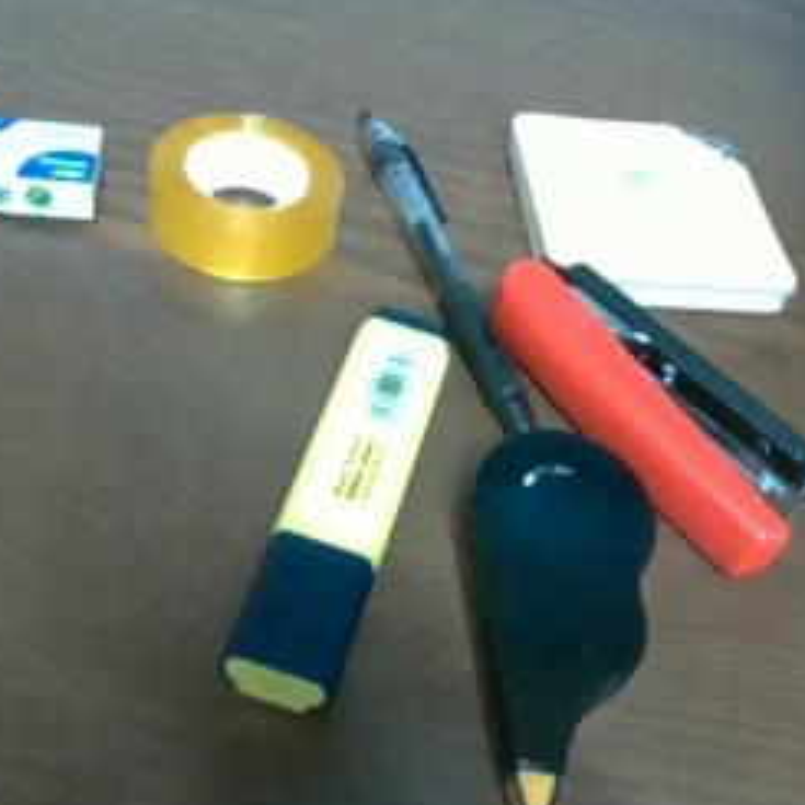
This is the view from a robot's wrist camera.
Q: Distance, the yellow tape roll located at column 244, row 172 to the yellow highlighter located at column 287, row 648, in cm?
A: Estimated: 15.5 cm.
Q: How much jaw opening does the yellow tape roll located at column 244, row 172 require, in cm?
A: Close to 5.3 cm.
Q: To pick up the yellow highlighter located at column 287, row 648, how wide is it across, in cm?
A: Looks like 2.4 cm.
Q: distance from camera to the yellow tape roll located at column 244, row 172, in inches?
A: 12.3 in or so.
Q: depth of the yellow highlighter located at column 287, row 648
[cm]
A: Estimated at 21.7 cm.
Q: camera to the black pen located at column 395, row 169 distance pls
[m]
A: It's roughly 0.333 m from the lens.
